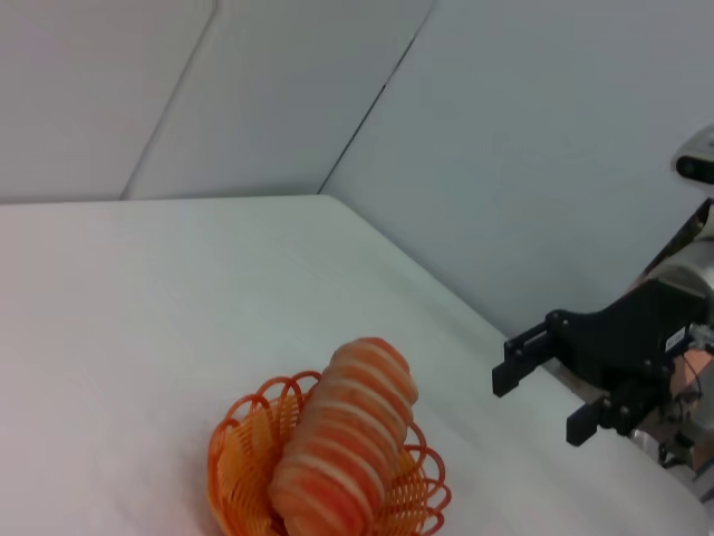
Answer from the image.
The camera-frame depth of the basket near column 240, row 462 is 37.1 cm.
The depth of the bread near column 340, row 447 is 36.7 cm.
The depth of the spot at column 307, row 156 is 82.4 cm.
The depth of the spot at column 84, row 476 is 33.5 cm.
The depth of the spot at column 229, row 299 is 54.8 cm.
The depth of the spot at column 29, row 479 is 31.7 cm.
